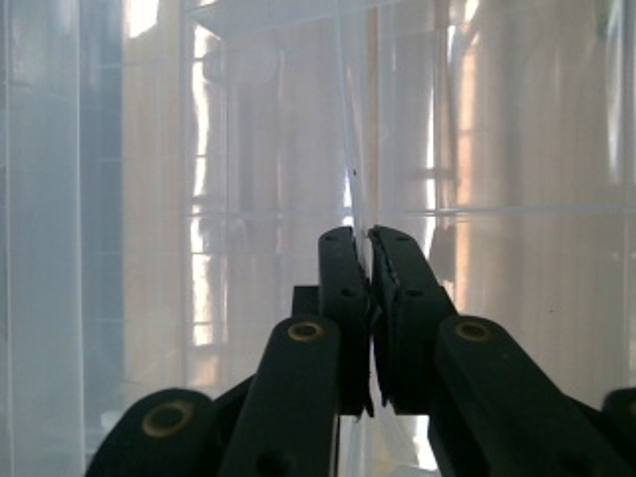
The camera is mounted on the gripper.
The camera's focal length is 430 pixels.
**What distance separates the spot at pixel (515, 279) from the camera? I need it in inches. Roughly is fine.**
11

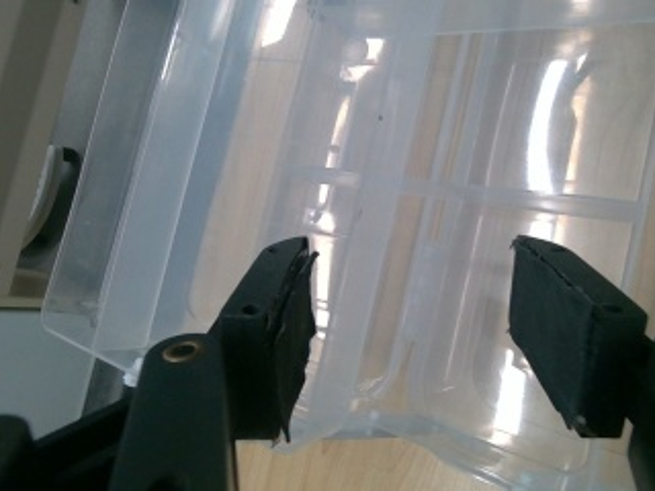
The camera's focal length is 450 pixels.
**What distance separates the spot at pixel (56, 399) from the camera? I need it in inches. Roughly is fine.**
52

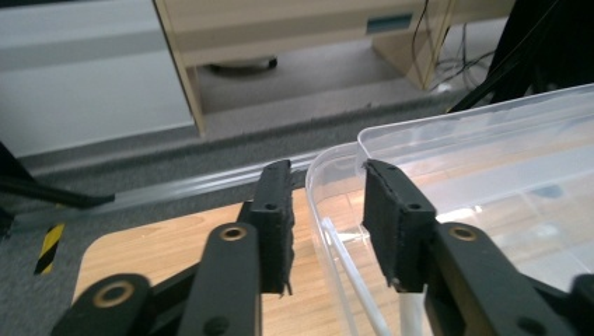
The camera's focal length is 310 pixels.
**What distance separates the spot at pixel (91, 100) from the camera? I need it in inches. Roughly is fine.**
46

